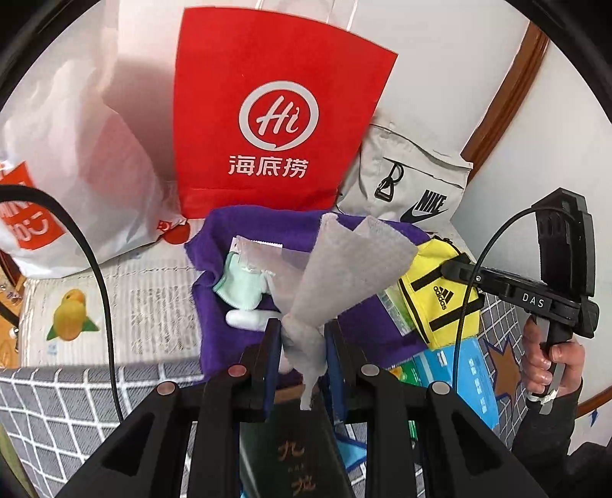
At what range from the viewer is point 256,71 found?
164 mm

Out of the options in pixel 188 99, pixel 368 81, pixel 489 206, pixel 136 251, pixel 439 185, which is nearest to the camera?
pixel 188 99

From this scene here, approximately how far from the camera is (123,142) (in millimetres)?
158

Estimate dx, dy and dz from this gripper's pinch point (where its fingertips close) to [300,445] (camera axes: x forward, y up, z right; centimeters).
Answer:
(0.6, -9.7, 0.0)

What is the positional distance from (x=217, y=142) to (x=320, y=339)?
227 mm

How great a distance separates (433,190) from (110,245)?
0.498 meters

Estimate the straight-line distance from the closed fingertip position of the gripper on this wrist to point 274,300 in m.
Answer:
0.094

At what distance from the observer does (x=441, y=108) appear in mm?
393

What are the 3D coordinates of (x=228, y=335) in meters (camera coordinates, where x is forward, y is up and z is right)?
(0.213, -0.066, -0.071)

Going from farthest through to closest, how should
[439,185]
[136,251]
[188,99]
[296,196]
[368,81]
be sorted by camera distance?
[439,185], [296,196], [136,251], [368,81], [188,99]

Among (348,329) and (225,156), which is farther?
(348,329)

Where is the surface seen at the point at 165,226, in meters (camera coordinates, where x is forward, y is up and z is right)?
(0.272, 0.053, -0.181)

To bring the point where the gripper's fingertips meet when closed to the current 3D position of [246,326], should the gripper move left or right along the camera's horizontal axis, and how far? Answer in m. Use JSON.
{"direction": "left", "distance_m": 0.054}

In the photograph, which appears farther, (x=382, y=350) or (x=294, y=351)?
(x=382, y=350)

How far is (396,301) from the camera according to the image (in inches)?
11.29

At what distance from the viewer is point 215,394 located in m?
0.065

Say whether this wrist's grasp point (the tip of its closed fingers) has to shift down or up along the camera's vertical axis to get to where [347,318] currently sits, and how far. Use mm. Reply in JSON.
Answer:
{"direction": "down", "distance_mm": 29}

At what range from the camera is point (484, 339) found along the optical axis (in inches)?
13.19

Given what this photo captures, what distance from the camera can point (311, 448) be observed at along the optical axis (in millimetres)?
137

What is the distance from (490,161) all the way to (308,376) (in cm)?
77.4

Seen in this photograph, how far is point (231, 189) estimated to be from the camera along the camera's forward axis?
28.0cm

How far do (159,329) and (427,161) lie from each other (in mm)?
468

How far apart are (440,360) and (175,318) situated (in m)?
0.307

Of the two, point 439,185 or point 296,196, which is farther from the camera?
point 439,185

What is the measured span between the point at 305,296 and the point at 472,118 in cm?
72.4

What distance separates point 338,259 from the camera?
0.094m

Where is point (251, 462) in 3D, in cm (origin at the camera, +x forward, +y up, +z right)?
(12.0, -13.8, -3.5)
